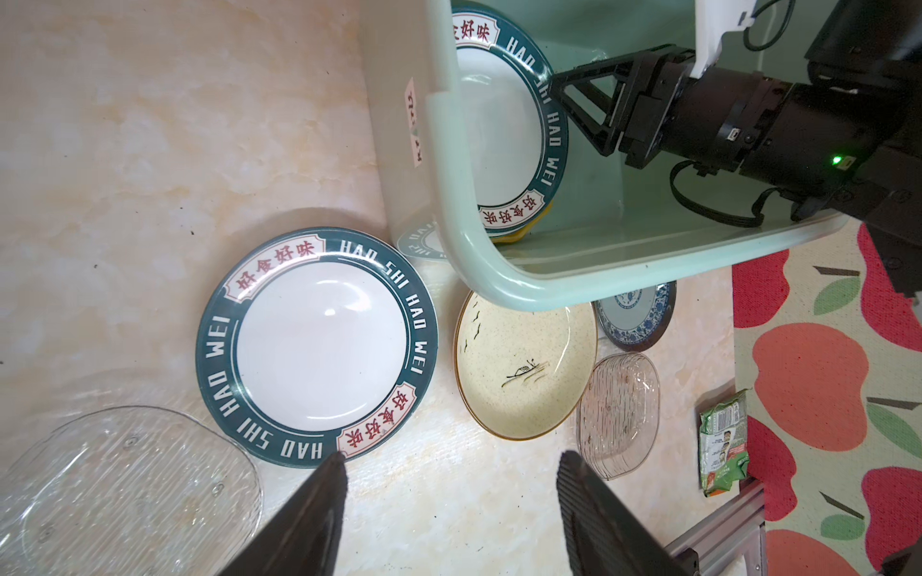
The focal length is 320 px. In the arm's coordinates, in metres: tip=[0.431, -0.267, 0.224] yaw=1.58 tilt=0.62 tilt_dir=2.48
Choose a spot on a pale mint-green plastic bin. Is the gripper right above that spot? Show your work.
Pale mint-green plastic bin: at (600, 265)
Where the gripper would land: (355, 346)
Error right in the image ≈ 0.084 m
Error up in the image ≈ 0.059 m
Image right, in the arm's axes = (cos(yaw), sin(yaw)) = (cos(1.58), sin(1.58)) = (-0.009, 1.000)
Image up, in the arm's axes = (-sin(yaw), cos(yaw)) = (-1.000, -0.009)
Move = error right × image right + error up × image up = 0.084 × (-0.009, 1.000) + 0.059 × (-1.000, -0.009) = (-0.060, 0.083) m
Goal = tip + move = (0.431, -0.267) + (-0.060, 0.083) = (0.371, -0.184) m
Distance to move = √((-0.060)² + 0.083²) = 0.102 m
Lined up (within 0.02 m)? 0.102 ≥ 0.02, so no
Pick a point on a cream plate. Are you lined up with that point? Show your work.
Cream plate: at (523, 354)
Where the gripper would land: (355, 346)
Error right in the image ≈ 0.179 m
Error up in the image ≈ -0.022 m
Image right, in the arm's axes = (cos(yaw), sin(yaw)) = (cos(1.58), sin(1.58)) = (-0.009, 1.000)
Image up, in the arm's axes = (-sin(yaw), cos(yaw)) = (-1.000, -0.009)
Move = error right × image right + error up × image up = 0.179 × (-0.009, 1.000) + (-0.022) × (-1.000, -0.009) = (0.020, 0.179) m
Goal = tip + move = (0.431, -0.267) + (0.020, 0.179) = (0.451, -0.088) m
Distance to move = √(0.020² + 0.179²) = 0.180 m
Lined up (within 0.02 m)? 0.180 ≥ 0.02, so no
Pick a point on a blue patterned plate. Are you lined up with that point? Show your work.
Blue patterned plate: at (635, 315)
Where the gripper would land: (355, 346)
Error right in the image ≈ 0.361 m
Error up in the image ≈ 0.013 m
Image right, in the arm's axes = (cos(yaw), sin(yaw)) = (cos(1.58), sin(1.58)) = (-0.009, 1.000)
Image up, in the arm's axes = (-sin(yaw), cos(yaw)) = (-1.000, -0.009)
Move = error right × image right + error up × image up = 0.361 × (-0.009, 1.000) + 0.013 × (-1.000, -0.009) = (-0.016, 0.361) m
Goal = tip + move = (0.431, -0.267) + (-0.016, 0.361) = (0.415, 0.094) m
Distance to move = √((-0.016)² + 0.361²) = 0.361 m
Lined up (within 0.02 m)? 0.361 ≥ 0.02, so no
